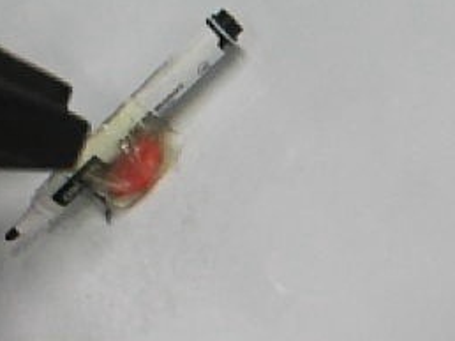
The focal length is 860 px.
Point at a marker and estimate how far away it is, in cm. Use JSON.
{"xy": [191, 64], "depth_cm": 35.5}
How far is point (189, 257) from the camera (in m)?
0.344
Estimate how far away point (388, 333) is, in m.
0.287
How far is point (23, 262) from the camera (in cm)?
39.8
